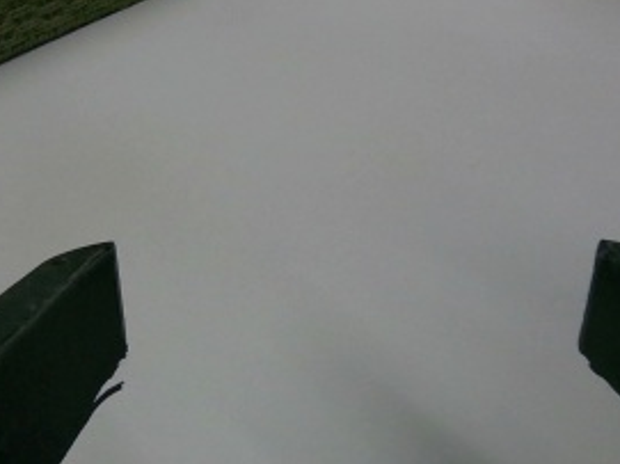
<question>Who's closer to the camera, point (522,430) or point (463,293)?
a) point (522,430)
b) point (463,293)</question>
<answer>a</answer>
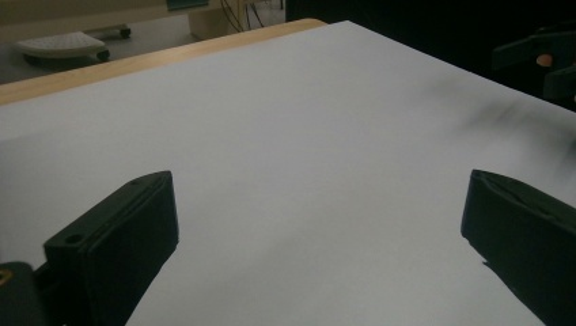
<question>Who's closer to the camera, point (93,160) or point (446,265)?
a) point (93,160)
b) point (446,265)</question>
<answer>b</answer>
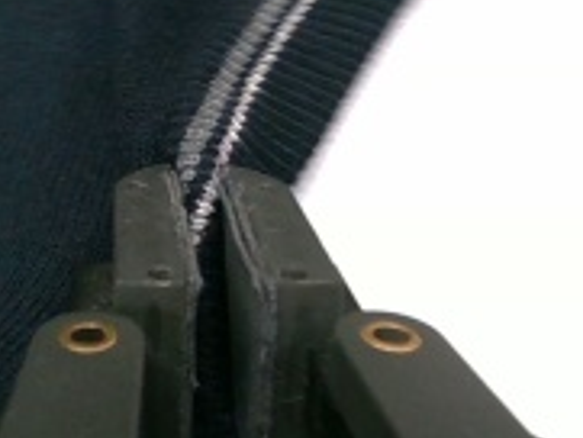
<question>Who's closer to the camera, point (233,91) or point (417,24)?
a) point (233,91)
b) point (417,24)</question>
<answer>a</answer>
